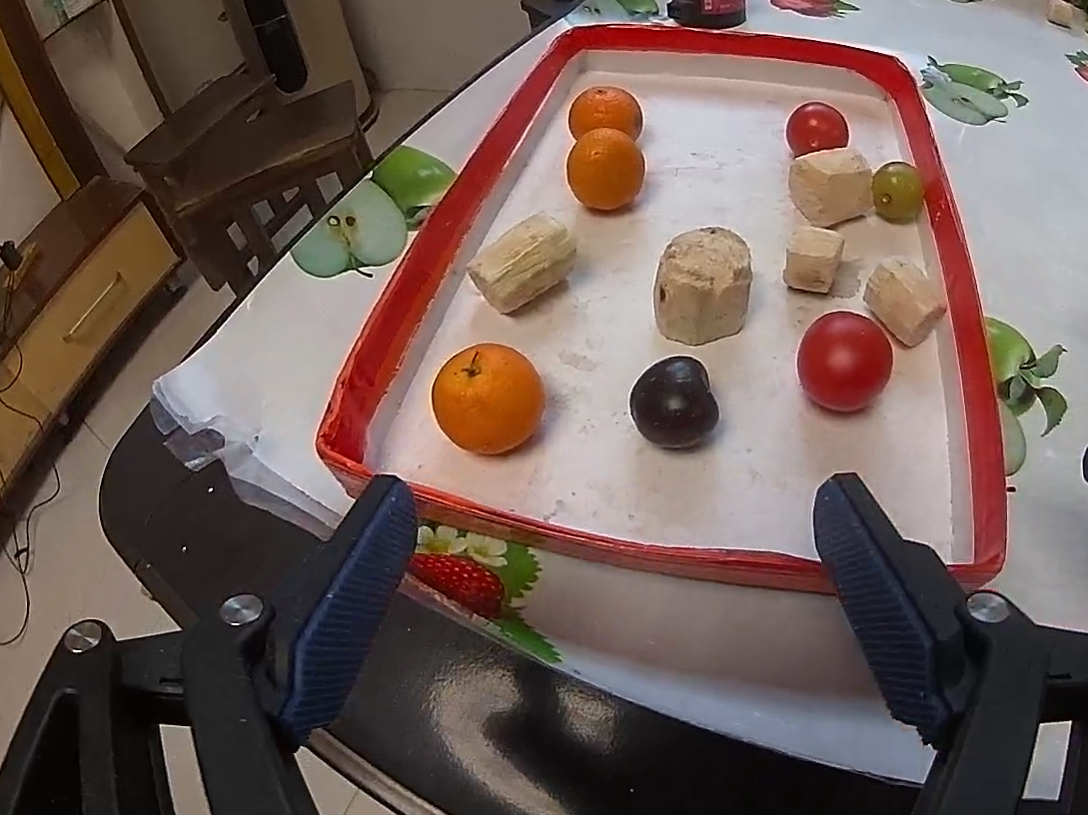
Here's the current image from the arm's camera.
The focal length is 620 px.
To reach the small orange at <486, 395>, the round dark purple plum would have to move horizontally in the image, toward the left.
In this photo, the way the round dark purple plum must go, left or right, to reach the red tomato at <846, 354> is right.
